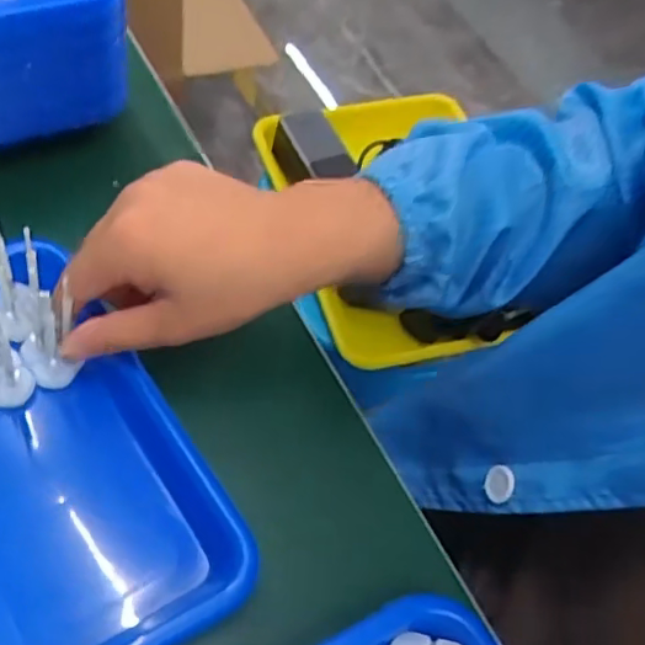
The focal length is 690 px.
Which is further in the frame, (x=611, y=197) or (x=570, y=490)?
(x=611, y=197)

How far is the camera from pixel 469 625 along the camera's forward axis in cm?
33.6

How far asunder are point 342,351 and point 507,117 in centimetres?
30.1

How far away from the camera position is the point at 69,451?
1.198ft

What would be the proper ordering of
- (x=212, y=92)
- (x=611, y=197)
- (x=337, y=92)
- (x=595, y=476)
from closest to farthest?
(x=595, y=476) → (x=611, y=197) → (x=212, y=92) → (x=337, y=92)

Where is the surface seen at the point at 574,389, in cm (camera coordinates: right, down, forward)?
(11.0, 3.4, 35.4)

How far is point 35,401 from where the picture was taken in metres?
0.36

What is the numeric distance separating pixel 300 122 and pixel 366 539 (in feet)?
1.72

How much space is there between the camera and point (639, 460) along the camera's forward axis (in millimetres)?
317

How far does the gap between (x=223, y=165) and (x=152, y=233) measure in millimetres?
1318

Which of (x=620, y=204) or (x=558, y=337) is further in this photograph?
(x=620, y=204)

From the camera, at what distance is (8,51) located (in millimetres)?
390

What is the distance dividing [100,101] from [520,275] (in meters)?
0.28

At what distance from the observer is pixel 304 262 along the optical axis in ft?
1.17

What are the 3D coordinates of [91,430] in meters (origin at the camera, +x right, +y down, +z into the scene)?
(-0.132, 0.061, 0.369)

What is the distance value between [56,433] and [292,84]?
4.464ft

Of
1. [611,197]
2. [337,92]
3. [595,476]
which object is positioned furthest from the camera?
[337,92]

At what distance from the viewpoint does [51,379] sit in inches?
14.53

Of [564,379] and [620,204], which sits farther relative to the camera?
[620,204]

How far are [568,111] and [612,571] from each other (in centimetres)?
24.8

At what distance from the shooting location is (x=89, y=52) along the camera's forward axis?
42.3 centimetres

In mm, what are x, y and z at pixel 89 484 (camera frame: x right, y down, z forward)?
(-132, 91, 362)

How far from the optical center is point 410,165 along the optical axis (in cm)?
37.8
